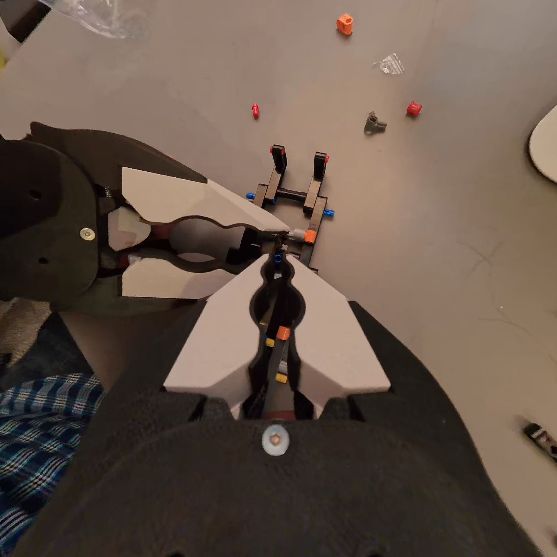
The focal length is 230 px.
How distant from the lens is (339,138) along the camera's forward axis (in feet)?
0.631

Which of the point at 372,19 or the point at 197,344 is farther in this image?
the point at 372,19

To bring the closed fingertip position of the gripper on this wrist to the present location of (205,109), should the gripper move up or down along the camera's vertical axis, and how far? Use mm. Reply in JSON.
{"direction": "up", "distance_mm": 149}

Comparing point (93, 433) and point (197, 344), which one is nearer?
point (93, 433)

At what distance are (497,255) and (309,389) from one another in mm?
167

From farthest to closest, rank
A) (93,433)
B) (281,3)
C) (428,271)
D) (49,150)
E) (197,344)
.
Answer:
(281,3)
(428,271)
(49,150)
(197,344)
(93,433)

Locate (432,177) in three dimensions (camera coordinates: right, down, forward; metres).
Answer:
(0.114, -0.074, 0.172)

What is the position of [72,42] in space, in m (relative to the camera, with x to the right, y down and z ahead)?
(-0.251, -0.288, 0.285)

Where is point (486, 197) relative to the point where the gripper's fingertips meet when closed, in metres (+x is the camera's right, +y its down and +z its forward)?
(0.143, -0.041, 0.010)

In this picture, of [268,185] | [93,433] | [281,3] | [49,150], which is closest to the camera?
[93,433]

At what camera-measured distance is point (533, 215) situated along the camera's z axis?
0.154 m

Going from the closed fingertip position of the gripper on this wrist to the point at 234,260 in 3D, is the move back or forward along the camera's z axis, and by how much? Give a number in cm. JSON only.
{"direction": "forward", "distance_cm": 3.5}

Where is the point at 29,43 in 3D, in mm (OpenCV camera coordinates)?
(-323, -305, 303)

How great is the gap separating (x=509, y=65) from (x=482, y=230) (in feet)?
0.414

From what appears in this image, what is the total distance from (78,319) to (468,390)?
321mm

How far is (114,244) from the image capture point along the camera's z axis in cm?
13.9

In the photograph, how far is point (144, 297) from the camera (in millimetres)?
137

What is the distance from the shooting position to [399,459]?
47 millimetres

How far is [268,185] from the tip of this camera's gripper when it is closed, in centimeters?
7.1

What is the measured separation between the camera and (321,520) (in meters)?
0.040

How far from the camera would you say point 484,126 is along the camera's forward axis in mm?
169

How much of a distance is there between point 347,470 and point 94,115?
0.374 m

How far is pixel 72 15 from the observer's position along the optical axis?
25.7cm

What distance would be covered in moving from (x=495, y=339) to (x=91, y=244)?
9.47 inches

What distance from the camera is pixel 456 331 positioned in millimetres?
155

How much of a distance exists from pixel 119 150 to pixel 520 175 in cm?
24.5
